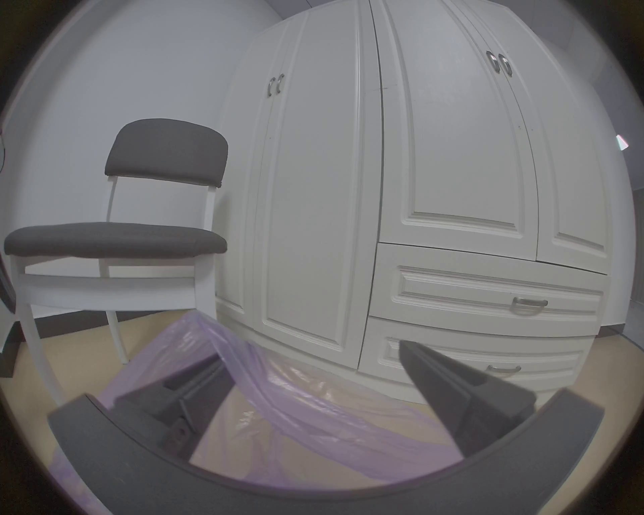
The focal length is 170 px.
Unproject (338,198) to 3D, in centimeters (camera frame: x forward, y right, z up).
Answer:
(43.5, 4.4, 15.5)

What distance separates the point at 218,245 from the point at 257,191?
432 mm

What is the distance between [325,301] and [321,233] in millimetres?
185

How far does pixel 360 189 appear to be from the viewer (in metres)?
0.409

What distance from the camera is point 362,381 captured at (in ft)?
1.454

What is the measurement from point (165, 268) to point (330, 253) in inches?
14.16

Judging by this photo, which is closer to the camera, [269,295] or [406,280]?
[406,280]

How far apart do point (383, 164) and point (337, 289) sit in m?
0.338

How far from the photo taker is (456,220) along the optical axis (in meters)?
0.323

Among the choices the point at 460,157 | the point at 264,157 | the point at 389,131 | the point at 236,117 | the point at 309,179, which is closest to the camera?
the point at 460,157

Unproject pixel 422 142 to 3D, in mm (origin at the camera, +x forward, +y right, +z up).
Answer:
(333, 241, 277)

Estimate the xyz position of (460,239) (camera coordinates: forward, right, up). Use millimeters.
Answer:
(319, 304, 42)

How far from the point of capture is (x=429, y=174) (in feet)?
1.106

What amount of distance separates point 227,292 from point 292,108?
2.453 ft

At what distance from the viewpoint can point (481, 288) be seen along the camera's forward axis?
29.9cm

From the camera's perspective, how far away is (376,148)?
381mm

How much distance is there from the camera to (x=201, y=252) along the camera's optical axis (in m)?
0.170

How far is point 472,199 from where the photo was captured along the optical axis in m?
0.301

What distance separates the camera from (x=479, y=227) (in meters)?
0.301

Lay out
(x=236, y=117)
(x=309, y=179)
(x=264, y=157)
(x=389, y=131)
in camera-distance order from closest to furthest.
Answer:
(x=389, y=131), (x=309, y=179), (x=264, y=157), (x=236, y=117)

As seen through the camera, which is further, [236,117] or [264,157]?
[236,117]

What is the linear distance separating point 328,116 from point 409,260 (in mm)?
462

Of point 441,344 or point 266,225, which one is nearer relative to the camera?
point 441,344
